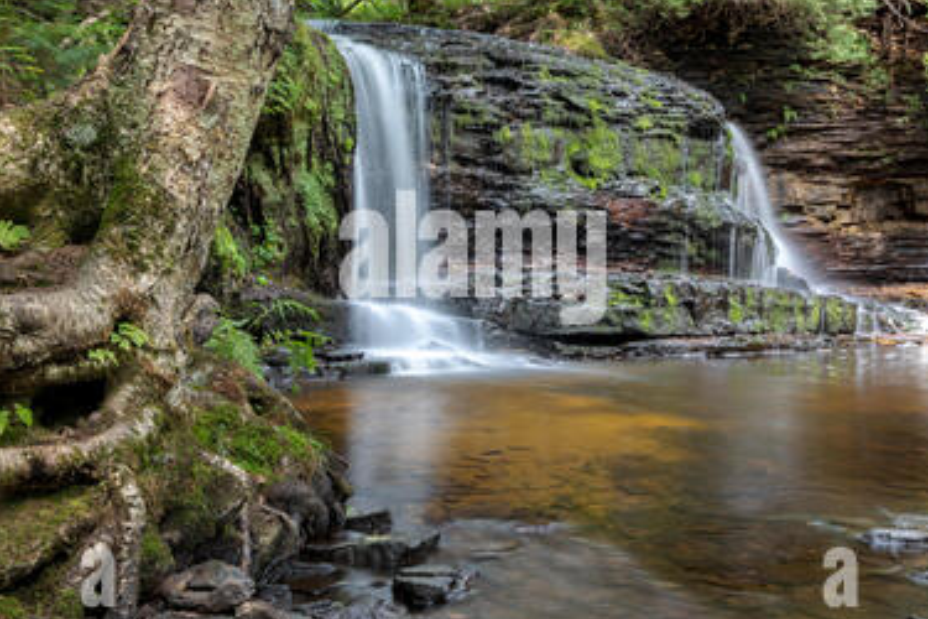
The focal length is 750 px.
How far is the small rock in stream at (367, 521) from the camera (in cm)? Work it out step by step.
Opposite edges: (343, 526), (392, 520)
Real size: about 21.6 cm
Size in the image = sqrt((392 - 343)^2 + (526 - 520)^2) = 49 px
Depth = focal length * real size / size in the image = 750 * 21.6 / 49 = 330.6 cm
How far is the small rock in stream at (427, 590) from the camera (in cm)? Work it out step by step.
Opposite edges: (390, 586), (469, 586)
Real size: about 28.0 cm
Size in the image = 469 - 390 = 79 px
Depth = focal length * real size / size in the image = 750 * 28.0 / 79 = 265.8 cm
